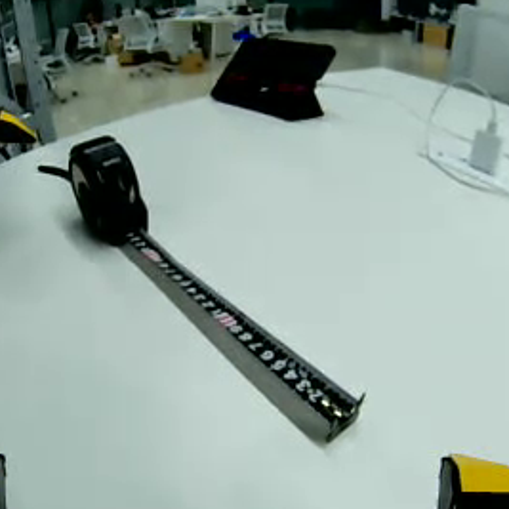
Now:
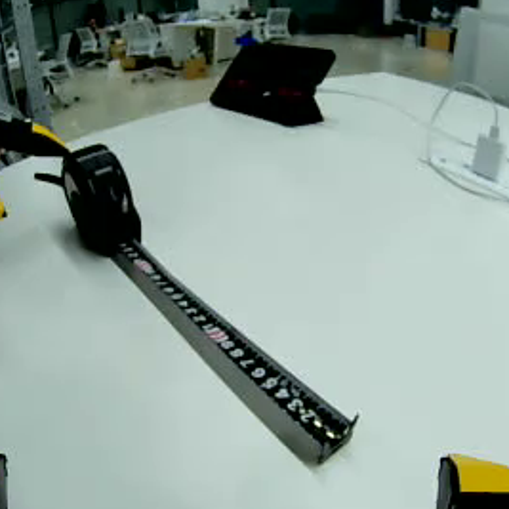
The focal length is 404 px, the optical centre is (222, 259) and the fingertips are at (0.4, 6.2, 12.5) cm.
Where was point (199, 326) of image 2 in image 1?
[208, 312]
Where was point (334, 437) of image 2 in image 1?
[342, 415]
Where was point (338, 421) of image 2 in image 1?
[345, 400]
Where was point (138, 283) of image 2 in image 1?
[146, 271]
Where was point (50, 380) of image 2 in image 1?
[60, 366]
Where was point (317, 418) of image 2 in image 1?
[325, 398]
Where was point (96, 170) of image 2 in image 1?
[104, 161]
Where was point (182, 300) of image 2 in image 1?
[190, 287]
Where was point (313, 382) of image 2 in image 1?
[320, 364]
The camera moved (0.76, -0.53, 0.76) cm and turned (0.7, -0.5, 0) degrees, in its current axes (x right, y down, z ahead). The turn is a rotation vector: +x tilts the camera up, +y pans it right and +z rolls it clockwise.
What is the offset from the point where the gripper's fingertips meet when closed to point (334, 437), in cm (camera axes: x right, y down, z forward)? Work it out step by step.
In image 1: (342, 415)
Lens distortion: too large to triangulate
Depth ~ 17.9 cm
Right of the camera ~ 5.5 cm
Down from the camera ~ 8.7 cm
From the fingertips = (right, down, depth) - fingertips = (5.5, 8.7, 17.9) - (0.4, 6.2, 12.5) = (5.1, 2.5, 5.4) cm
If I closed now, would that point be between the fingertips? no
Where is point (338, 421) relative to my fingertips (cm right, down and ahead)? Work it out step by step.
In image 1: (345, 400)
Lens distortion: too large to triangulate
Depth ~ 18.6 cm
Right of the camera ~ 5.8 cm
Down from the camera ~ 8.1 cm
From the fingertips = (right, down, depth) - fingertips = (5.8, 8.1, 18.6) - (0.4, 6.2, 12.5) = (5.4, 1.9, 6.1) cm
If I closed now, would that point be between the fingertips? no
